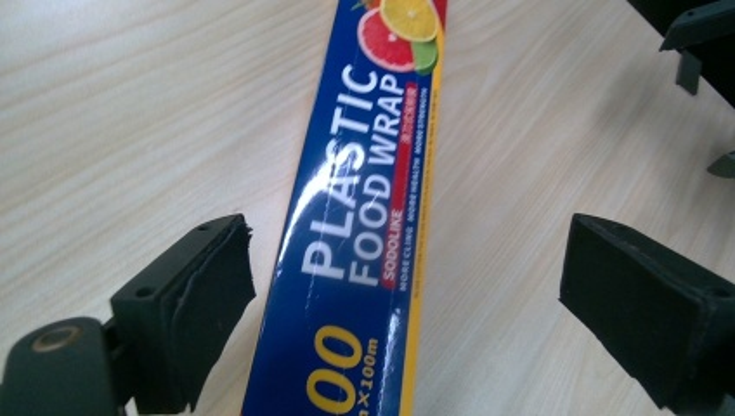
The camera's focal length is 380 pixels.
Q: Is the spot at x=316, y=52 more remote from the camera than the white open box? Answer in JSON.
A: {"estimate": null}
Q: At which pixel can you see the box, and how far away, in cm? Answer in JSON.
A: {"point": [361, 234], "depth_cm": 16.7}
